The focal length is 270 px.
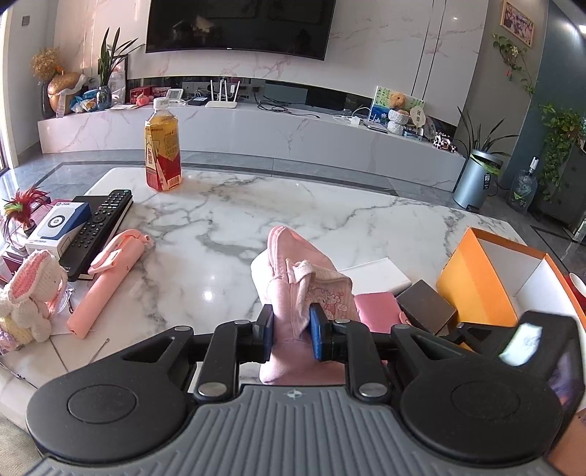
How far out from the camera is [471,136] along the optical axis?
200.8 centimetres

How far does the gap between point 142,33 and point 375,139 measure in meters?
1.866

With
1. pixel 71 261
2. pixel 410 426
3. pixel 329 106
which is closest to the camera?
pixel 410 426

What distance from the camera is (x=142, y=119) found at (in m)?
1.553

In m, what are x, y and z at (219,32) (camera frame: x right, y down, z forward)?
(-0.512, -1.356, 1.382)

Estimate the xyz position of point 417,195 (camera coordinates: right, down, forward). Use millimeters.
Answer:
(846, -323, 1852)

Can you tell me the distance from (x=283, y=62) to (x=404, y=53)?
0.895 meters

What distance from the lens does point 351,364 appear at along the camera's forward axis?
0.236 ft

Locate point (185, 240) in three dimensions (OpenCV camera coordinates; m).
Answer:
(-0.158, -0.001, 0.370)

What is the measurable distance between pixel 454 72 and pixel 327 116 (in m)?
1.161

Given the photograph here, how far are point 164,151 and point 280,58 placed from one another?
5.358ft

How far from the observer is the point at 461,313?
11.58 inches

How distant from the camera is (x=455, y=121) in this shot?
1.950m

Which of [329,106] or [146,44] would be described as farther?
[329,106]

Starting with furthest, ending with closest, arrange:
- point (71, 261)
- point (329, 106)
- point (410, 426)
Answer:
1. point (329, 106)
2. point (71, 261)
3. point (410, 426)

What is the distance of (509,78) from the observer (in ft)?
5.456

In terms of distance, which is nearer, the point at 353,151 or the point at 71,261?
the point at 71,261

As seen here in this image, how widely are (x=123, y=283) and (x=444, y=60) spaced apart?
2392mm

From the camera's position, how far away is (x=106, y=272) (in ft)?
0.845

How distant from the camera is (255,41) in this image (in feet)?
4.811

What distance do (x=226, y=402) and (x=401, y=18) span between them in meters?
2.267

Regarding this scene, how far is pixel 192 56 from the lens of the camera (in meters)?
1.518

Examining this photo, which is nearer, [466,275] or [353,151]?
[466,275]
